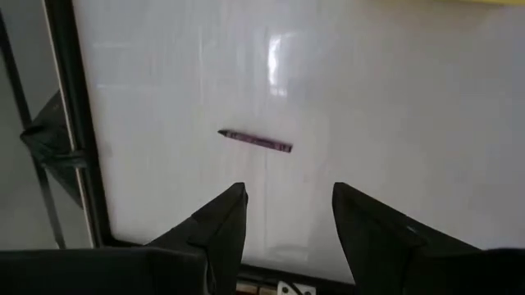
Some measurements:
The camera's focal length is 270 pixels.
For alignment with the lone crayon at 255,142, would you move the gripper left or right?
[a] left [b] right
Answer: [a] left
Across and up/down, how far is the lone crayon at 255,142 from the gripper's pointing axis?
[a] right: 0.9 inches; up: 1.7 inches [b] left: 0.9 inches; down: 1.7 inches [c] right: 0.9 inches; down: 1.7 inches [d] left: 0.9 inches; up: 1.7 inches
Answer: [b] left: 0.9 inches; down: 1.7 inches
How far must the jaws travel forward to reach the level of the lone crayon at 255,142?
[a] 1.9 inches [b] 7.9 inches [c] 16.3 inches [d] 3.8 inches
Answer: [b] 7.9 inches
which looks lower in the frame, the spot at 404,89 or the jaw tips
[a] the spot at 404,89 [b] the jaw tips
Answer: [b] the jaw tips
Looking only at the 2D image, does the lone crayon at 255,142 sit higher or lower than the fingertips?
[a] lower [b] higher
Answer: [b] higher
